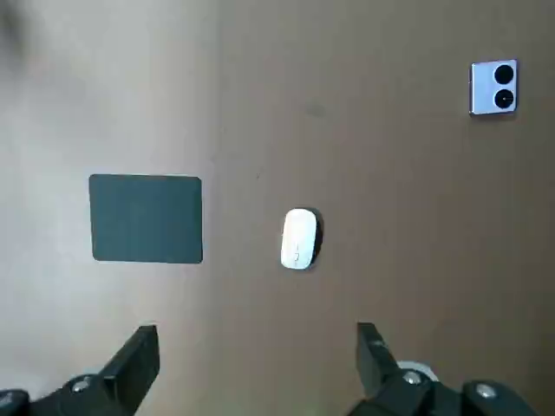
In this picture, how far from the camera is the mouse?
Around 0.605 m.
Sanity check: how long is the mouse really?
Around 0.115 m.
Would the mouse go between two walls 0.08 m apart? Write 1 for yes and 0 for no.
1
